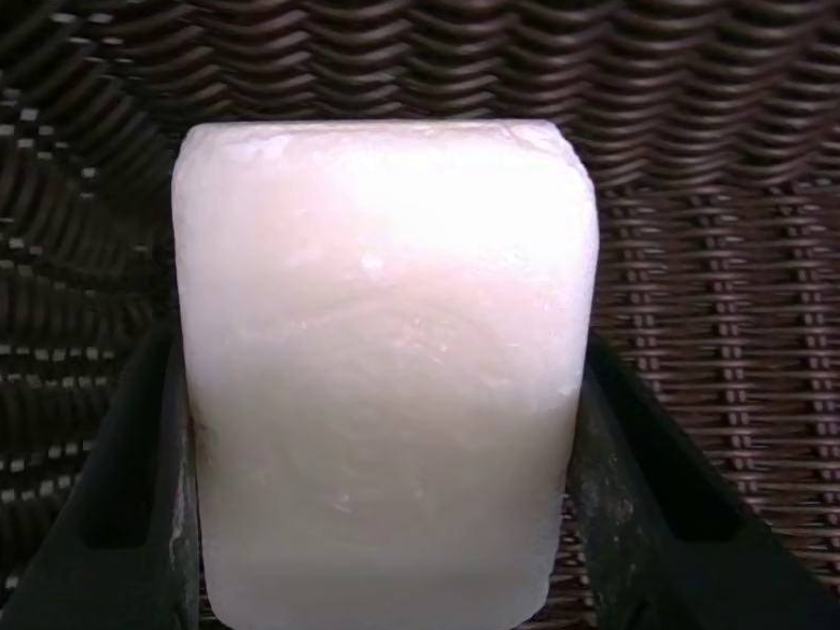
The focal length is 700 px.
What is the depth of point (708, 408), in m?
0.19
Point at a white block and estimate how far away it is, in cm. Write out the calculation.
Location: (378, 377)
Edges: (189, 387), (582, 381)
Apparent span = sqrt((582 - 189)^2 + (387 - 381)^2) = 393 px
Physical span ≈ 6.1 cm
Depth = focal length * physical span / apparent span = 700 * 6.1 / 393 = 10.9 cm
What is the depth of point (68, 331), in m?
0.16
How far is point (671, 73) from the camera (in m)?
0.15
